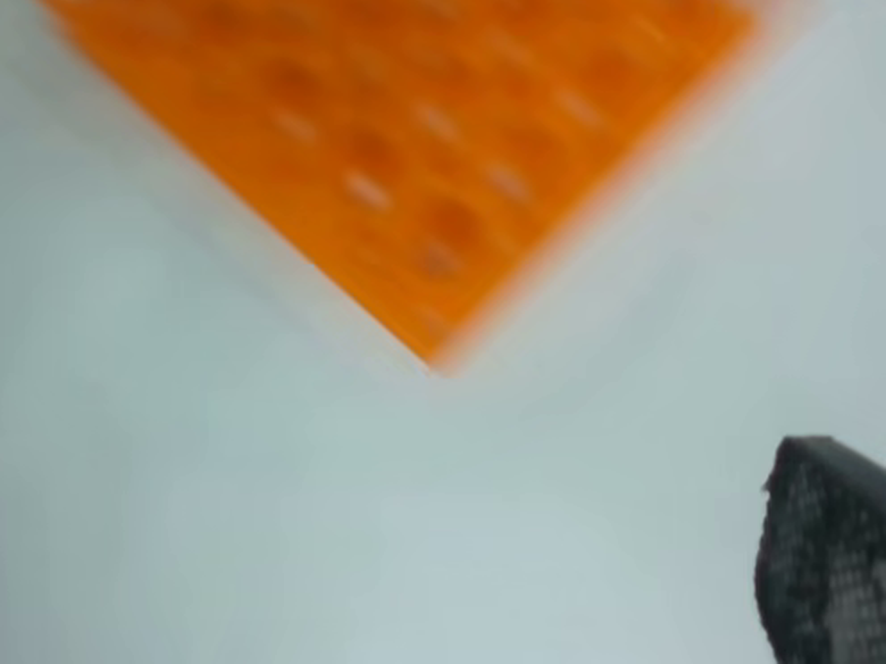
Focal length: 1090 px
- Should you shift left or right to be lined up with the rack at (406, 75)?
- right
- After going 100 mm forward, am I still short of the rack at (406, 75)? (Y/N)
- Y
